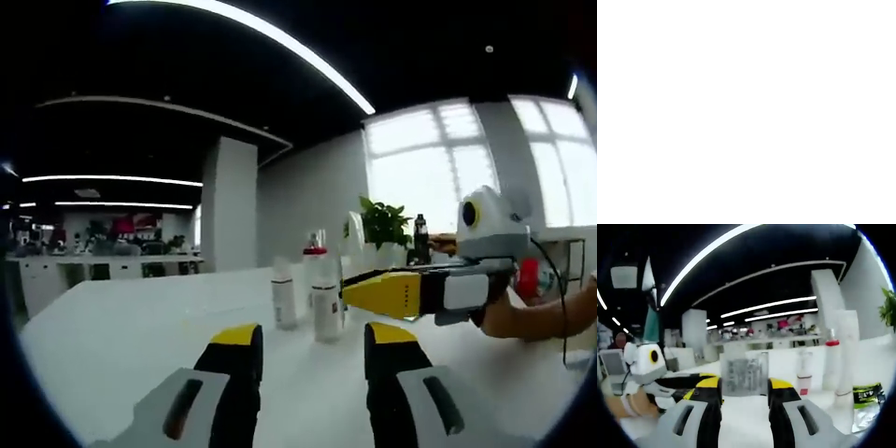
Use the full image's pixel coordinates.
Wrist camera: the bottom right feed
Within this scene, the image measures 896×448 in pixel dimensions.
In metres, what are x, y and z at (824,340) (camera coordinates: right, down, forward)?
(2.155, 0.110, 2.096)

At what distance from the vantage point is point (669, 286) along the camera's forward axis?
2061 mm

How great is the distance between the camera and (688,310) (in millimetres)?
4353

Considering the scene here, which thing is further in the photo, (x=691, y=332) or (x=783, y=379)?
(x=691, y=332)

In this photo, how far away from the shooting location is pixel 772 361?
58.0cm

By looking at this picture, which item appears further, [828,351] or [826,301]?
[826,301]

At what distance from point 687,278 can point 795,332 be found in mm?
4849

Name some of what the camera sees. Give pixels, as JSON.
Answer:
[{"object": "clear rectangular sachet", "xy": [744, 375]}, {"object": "tall bottle", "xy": [844, 359]}]

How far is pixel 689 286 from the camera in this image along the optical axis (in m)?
2.946

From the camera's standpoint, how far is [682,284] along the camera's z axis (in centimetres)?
272.3

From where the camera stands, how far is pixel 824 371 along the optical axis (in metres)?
0.190

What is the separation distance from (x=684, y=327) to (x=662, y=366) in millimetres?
5020

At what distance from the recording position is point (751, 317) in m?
4.963

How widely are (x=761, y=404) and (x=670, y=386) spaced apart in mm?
210

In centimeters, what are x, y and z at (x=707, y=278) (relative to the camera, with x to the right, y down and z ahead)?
(-125.0, -189.1, 268.9)

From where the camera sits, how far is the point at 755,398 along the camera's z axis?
226mm

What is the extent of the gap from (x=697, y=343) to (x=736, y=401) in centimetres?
470.2

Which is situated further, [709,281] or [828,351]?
[709,281]
